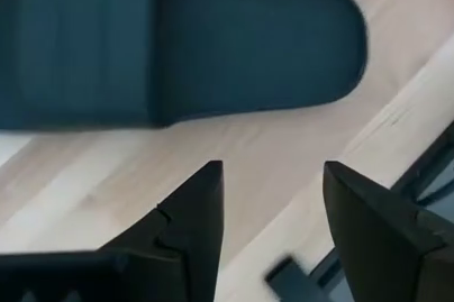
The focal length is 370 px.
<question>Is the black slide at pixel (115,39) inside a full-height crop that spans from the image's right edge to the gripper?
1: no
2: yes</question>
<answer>1</answer>
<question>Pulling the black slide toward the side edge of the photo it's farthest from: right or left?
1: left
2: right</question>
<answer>2</answer>
